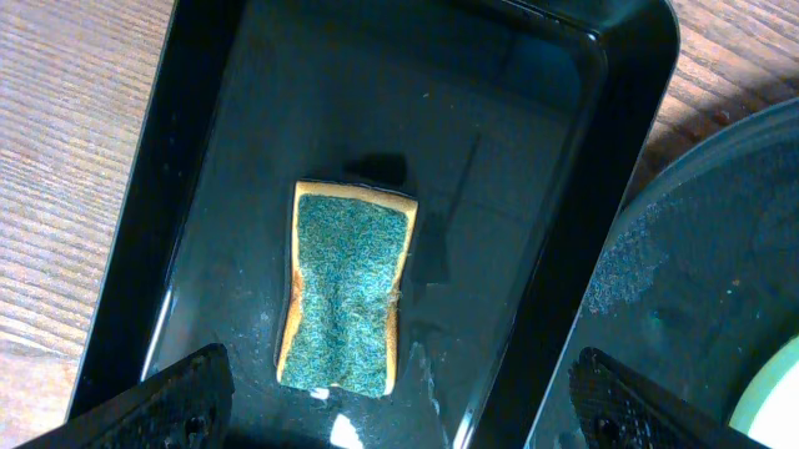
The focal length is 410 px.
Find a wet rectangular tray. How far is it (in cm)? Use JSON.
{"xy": [470, 104], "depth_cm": 19.5}
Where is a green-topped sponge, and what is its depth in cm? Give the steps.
Pixel: (353, 220)
Edge pixels: (335, 385), (357, 185)
Span in the image = sqrt((357 - 335)^2 + (385 - 185)^2) = 201 px
Actual span ≈ 9.1 cm
Distance from the camera = focal length * actual span / span in the image = 410 * 9.1 / 201 = 18.6 cm
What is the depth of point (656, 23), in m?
0.16
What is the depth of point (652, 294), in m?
0.21
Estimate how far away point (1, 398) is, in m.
0.20
